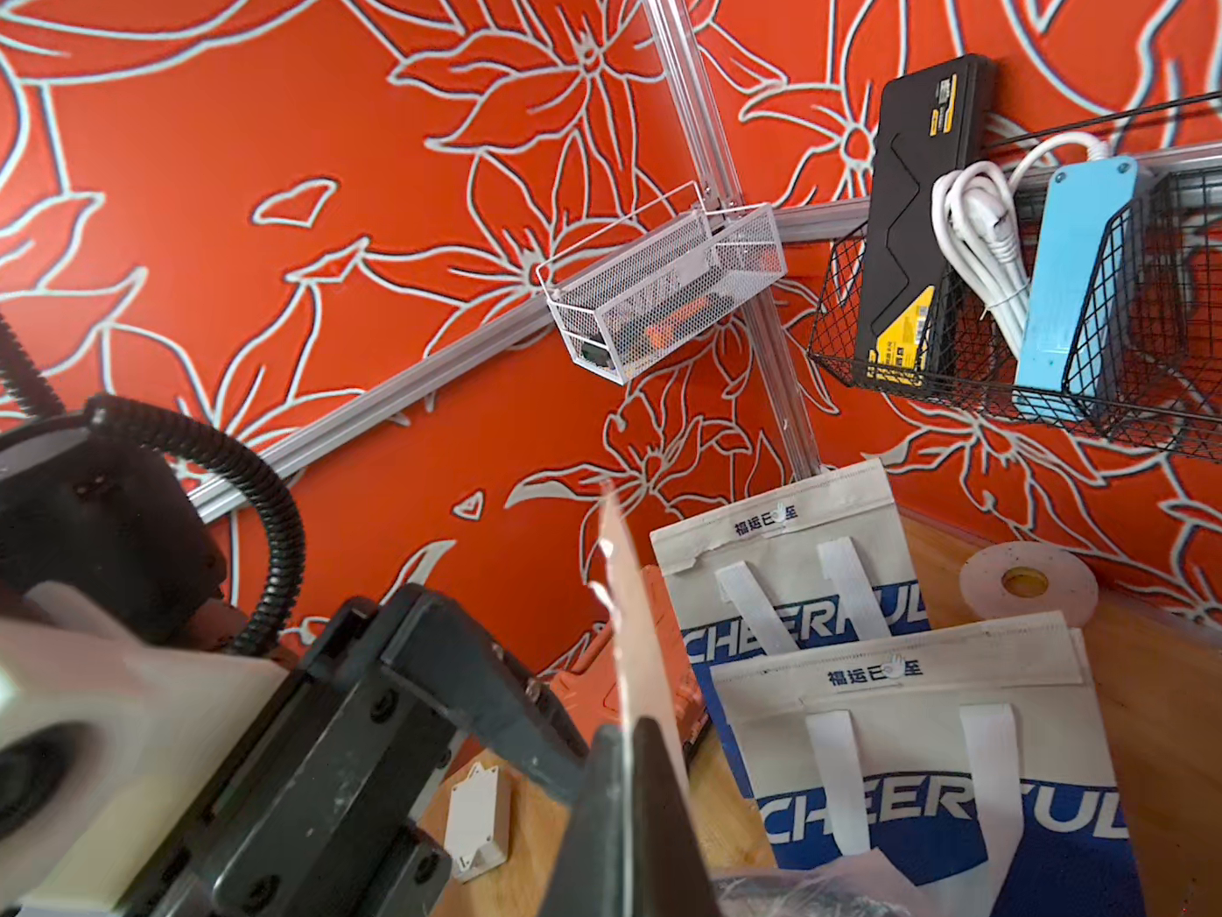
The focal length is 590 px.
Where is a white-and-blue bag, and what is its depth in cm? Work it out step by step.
Location: (924, 746)
Edge pixels: (766, 833), (1114, 780)
Apparent span = sqrt((1114 - 766)**2 + (833 - 780)**2) = 352 px
Real span ~ 19.1 cm
Depth = focal length * real span / apparent span = 590 * 19.1 / 352 = 32.0 cm
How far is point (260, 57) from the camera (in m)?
0.57
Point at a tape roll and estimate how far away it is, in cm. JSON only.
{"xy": [1018, 578], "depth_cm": 63.5}
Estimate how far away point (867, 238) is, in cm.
53.8
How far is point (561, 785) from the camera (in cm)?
12.9
